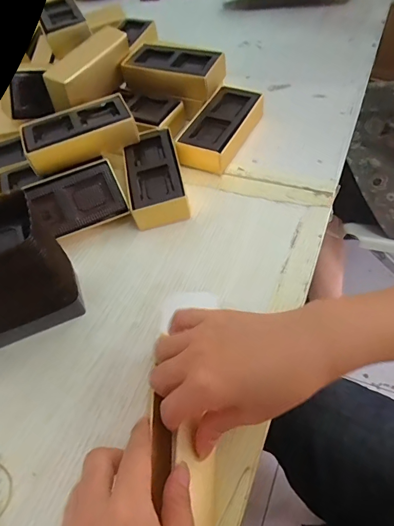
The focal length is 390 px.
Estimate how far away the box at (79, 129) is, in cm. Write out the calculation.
Endpoints: (24, 153), (132, 116)
Physical size ≈ 12.2 cm
Size in the image = sqrt((132 - 24)^2 + (153 - 116)^2) = 114 px
Depth = focal length * physical size / size in the image = 390 * 12.2 / 114 = 41.7 cm
